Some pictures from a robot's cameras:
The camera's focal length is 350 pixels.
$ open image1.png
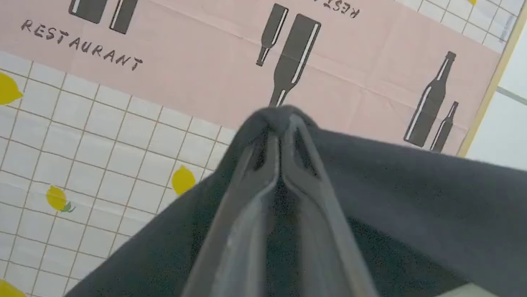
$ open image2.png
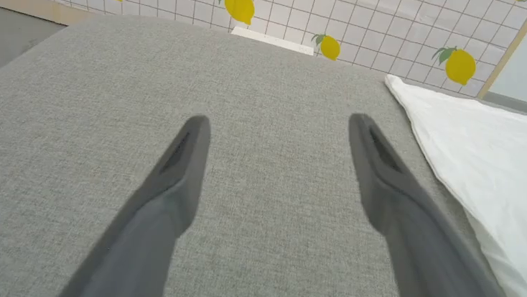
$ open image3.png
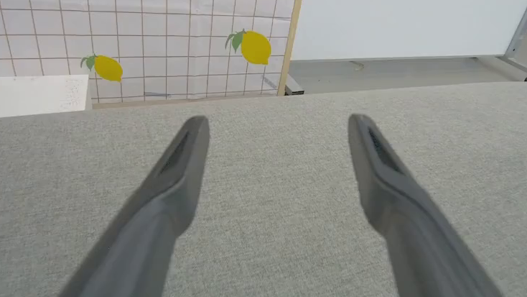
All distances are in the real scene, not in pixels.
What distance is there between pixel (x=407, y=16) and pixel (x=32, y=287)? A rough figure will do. The direct distance between pixel (x=407, y=16) and pixel (x=32, y=287) works out to 128cm.
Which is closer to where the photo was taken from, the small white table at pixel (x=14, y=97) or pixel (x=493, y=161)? Of the small white table at pixel (x=14, y=97) and pixel (x=493, y=161), nearest the camera position is pixel (x=493, y=161).
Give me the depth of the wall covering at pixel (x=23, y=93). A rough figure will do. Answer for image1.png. From the lens, the wall covering at pixel (x=23, y=93) is about 53cm away.
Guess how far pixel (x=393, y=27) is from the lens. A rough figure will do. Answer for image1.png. Pixel (x=393, y=27) appears at a camera distance of 59cm.
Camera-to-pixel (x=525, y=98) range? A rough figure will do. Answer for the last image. Along the camera's viewing axis, pixel (x=525, y=98) is 47cm out.
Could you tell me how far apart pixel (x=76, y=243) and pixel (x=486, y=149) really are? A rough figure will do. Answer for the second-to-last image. The estimated distance from pixel (x=486, y=149) to pixel (x=76, y=243) is 34cm.
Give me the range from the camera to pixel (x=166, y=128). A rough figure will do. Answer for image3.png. The camera depth at pixel (x=166, y=128) is 30cm.
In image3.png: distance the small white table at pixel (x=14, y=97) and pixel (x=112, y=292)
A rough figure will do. The segment joining the small white table at pixel (x=14, y=97) and pixel (x=112, y=292) has a length of 75cm.
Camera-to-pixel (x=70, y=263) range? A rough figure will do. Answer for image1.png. Seen from the camera, pixel (x=70, y=263) lies at a depth of 64cm.
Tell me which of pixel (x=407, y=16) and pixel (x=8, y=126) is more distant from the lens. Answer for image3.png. Depth comparison of pixel (x=407, y=16) and pixel (x=8, y=126): the farther is pixel (x=407, y=16).
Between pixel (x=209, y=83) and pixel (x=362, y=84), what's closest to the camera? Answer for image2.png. Comparing pixel (x=209, y=83) with pixel (x=362, y=84), the nearer to the camera is pixel (x=209, y=83).
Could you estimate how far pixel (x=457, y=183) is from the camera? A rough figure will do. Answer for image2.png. From where the picture was taken, pixel (x=457, y=183) is about 28cm away.
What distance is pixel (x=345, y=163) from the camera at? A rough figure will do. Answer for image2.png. From the lens, pixel (x=345, y=163) is about 28cm away.
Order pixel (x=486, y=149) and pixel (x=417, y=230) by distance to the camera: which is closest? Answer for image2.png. Of pixel (x=486, y=149) and pixel (x=417, y=230), the camera is closer to pixel (x=417, y=230).
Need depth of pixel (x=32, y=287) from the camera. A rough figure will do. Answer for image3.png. In camera coordinates, pixel (x=32, y=287) has a depth of 18cm.
